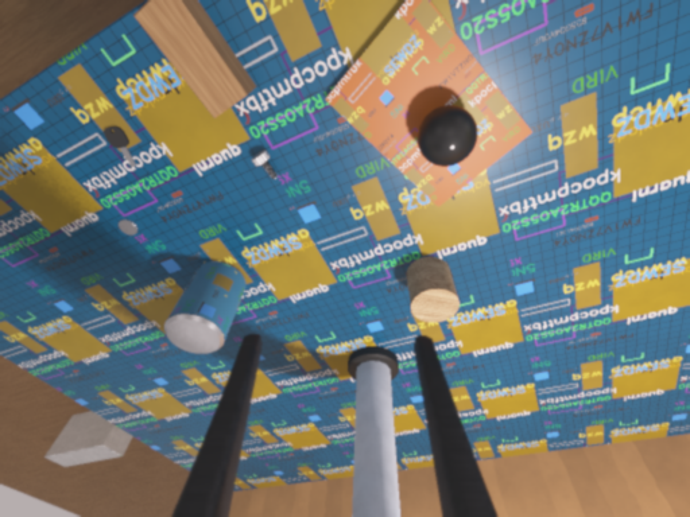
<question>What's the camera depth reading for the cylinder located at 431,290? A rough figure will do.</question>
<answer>430 mm</answer>
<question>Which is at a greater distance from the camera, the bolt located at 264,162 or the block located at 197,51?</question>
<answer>The bolt</answer>
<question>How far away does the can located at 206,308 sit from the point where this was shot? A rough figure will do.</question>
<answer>432 mm</answer>
